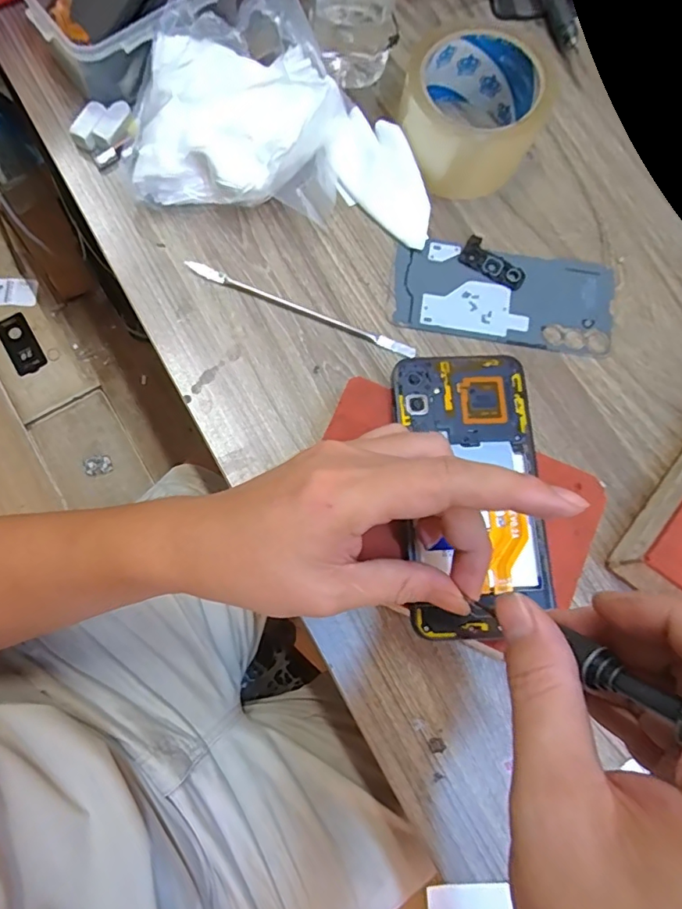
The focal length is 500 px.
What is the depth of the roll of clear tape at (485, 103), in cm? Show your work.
Opposite edges: (475, 26), (475, 199)
True size ~ 12.1 cm
Size in pixels = 199 - 26 = 173 px
Depth = focal length * true size / size in pixels = 500 * 12.1 / 173 = 35.0 cm
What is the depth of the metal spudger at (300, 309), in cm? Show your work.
Opposite edges: (184, 264), (415, 356)
True size ~ 17.2 cm
Size in pixels = sqrt((415 - 184)**2 + (356 - 264)**2) = 249 px
Depth = focal length * true size / size in pixels = 500 * 17.2 / 249 = 34.5 cm
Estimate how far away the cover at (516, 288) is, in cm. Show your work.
Opposite edges: (394, 275), (611, 309)
True size ~ 15.4 cm
Size in pixels = sqrt((611 - 394)**2 + (309 - 275)**2) = 220 px
Depth = focal length * true size / size in pixels = 500 * 15.4 / 220 = 35.0 cm
